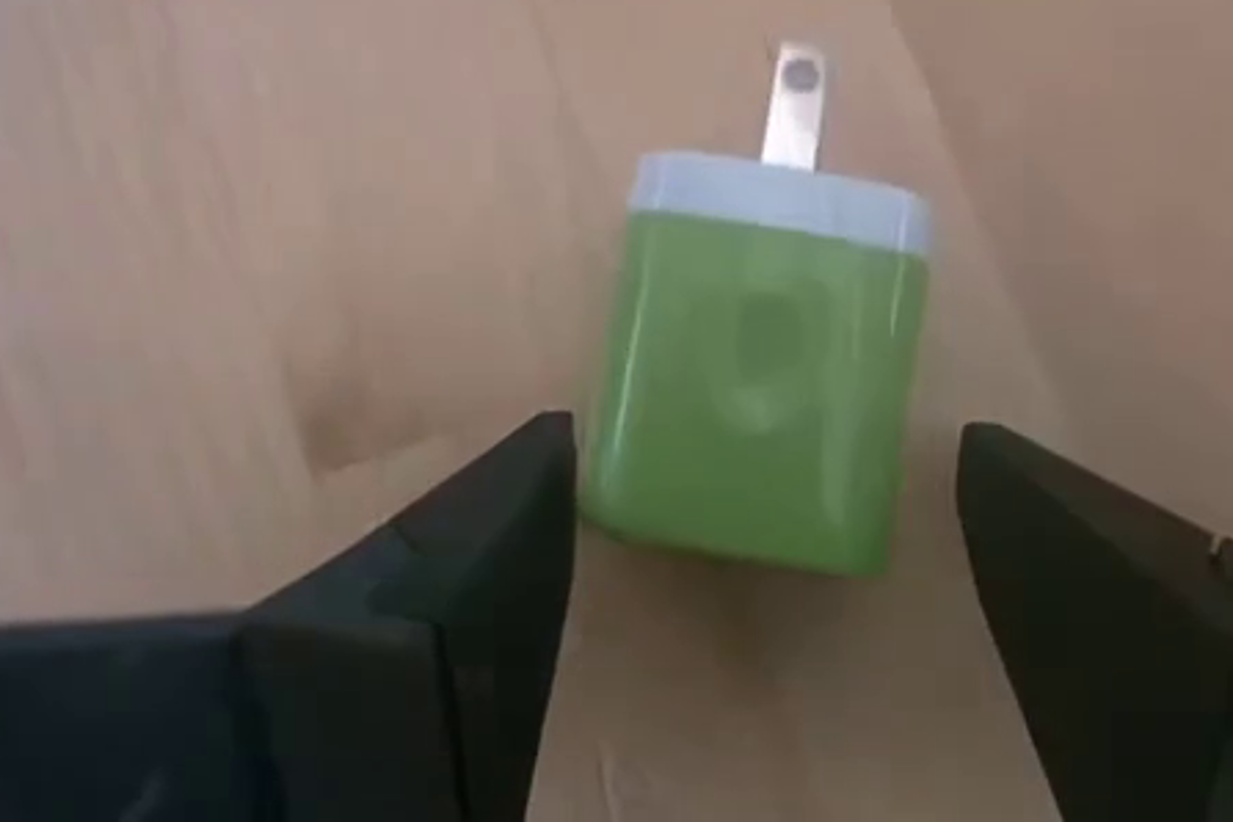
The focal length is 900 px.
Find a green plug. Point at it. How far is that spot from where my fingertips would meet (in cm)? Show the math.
Where the fingertips would meet: pixel (798, 473), depth ≈ 10.9 cm
Green plug: pixel (762, 368), depth ≈ 8.0 cm
Forward = object depth - fingertip depth = 8.0 - 10.9 = -2.9 cm
Right of the fingertips ≈ -0.6 cm
Down from the fingertips ≈ -1.4 cm
Total distance = √(forward² + right² + down²) = √((-2.9)² + (-0.6)² + (-1.4)²) = 3.3 cm
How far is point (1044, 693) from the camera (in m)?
0.087
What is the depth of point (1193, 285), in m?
0.114
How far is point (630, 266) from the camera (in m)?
0.086
